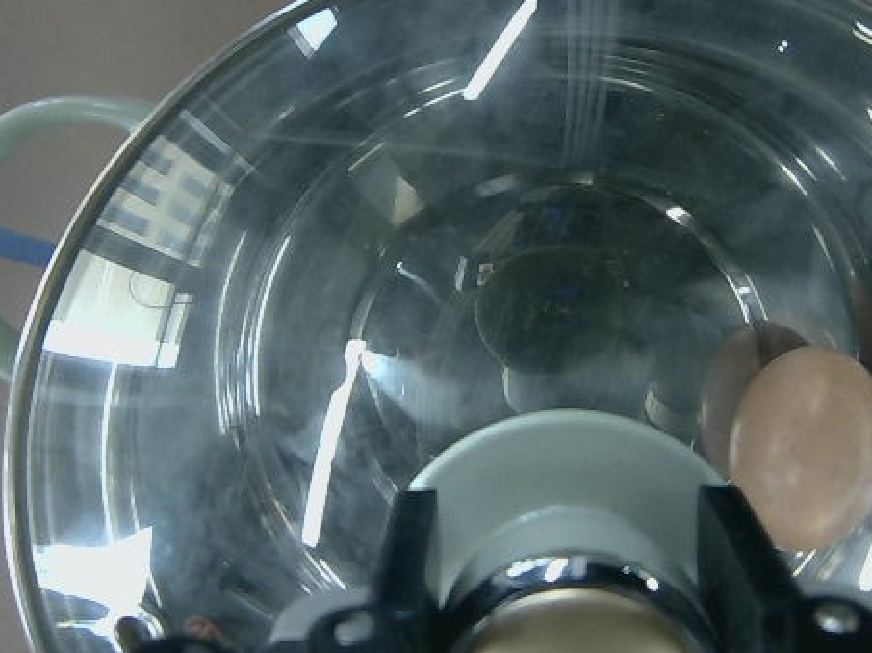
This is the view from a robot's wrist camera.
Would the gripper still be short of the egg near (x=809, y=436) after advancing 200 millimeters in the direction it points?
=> no
